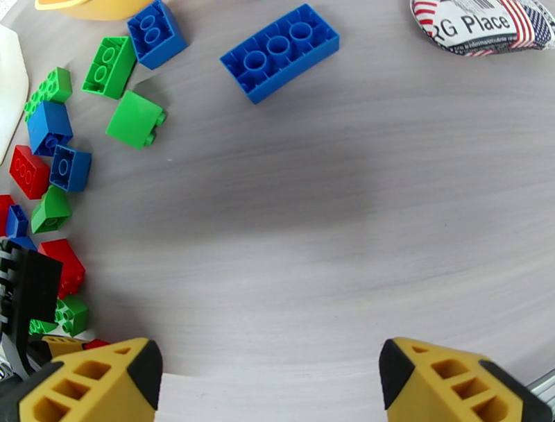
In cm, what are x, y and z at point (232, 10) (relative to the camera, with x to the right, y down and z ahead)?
(-3.1, -14.3, 16.6)

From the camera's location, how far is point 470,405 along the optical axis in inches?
1.76

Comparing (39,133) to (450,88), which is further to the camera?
(39,133)

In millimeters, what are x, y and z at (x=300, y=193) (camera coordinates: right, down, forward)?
(14, -12, 167)

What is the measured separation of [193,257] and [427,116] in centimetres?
17.0

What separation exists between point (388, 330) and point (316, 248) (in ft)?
0.233

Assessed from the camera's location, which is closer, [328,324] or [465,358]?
[465,358]

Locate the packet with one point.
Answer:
[489,25]

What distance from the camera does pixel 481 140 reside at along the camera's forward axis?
143 millimetres

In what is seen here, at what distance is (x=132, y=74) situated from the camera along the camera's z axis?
18.3cm

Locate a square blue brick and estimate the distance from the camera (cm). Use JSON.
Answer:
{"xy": [156, 34], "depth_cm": 16.3}

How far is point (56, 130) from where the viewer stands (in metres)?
0.179

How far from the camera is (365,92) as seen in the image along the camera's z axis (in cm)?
15.5

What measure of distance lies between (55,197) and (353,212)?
0.232 metres

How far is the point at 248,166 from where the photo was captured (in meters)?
0.171

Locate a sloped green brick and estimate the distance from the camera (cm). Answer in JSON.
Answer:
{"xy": [136, 119], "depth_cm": 16.3}

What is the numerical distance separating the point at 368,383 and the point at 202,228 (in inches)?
6.02

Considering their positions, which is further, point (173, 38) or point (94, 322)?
point (94, 322)

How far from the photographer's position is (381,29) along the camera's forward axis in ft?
0.490

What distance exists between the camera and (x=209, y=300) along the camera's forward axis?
0.182m

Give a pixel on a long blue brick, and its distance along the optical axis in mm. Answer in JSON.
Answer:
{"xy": [279, 53], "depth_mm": 153}
